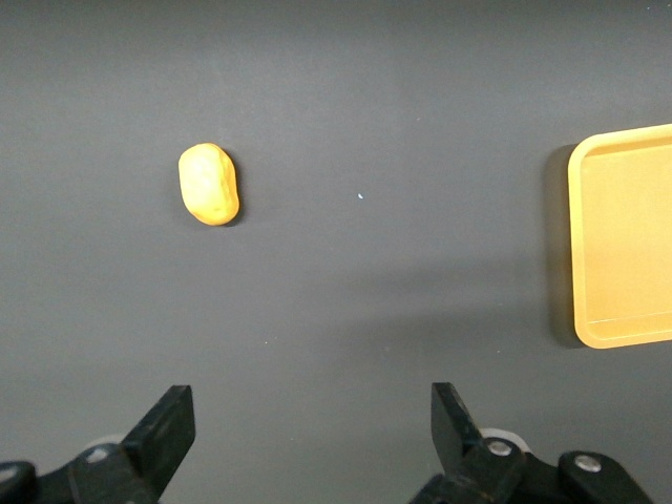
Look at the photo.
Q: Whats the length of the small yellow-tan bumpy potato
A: around 0.092 m
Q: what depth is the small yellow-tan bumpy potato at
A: around 0.449 m
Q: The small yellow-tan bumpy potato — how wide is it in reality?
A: around 0.061 m
